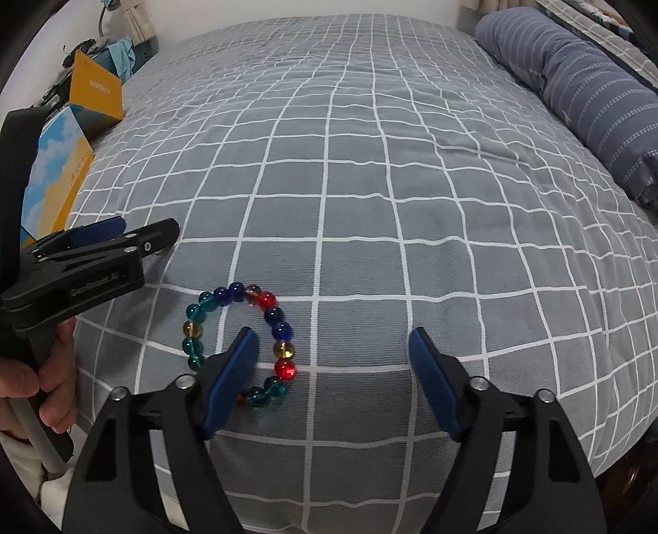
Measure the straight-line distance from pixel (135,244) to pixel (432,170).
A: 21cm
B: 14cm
A: 21cm
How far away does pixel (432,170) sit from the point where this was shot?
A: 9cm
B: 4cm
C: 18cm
C: 18cm
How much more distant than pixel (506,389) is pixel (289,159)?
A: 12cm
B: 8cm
B: 8cm
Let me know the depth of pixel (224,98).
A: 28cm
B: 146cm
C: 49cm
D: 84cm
A: 28cm
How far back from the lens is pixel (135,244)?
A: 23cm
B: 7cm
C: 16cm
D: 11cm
D: 11cm
